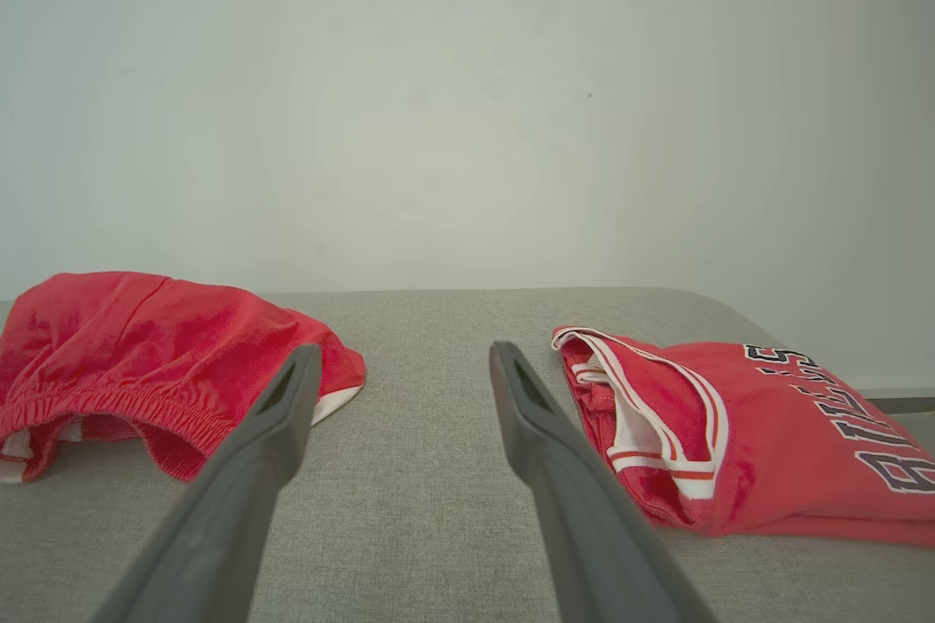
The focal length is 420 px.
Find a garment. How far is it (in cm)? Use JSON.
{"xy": [132, 356], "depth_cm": 23.7}
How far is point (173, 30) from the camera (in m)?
0.530
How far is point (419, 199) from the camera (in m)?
0.616
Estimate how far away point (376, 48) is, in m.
0.531
